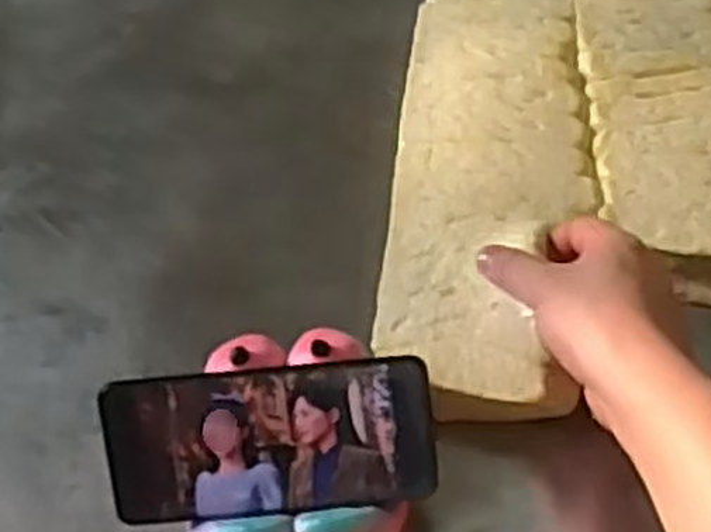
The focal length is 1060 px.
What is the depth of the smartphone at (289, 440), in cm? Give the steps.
Edge pixels: (107, 455), (434, 427)
Real size across the view ≈ 16.3 cm
Size in pixels = √((434 − 107)² + (455 − 427)²) = 328 px
Distance from the camera = focal length × real size / size in pixels = 1060 × 16.3 / 328 = 52.7 cm
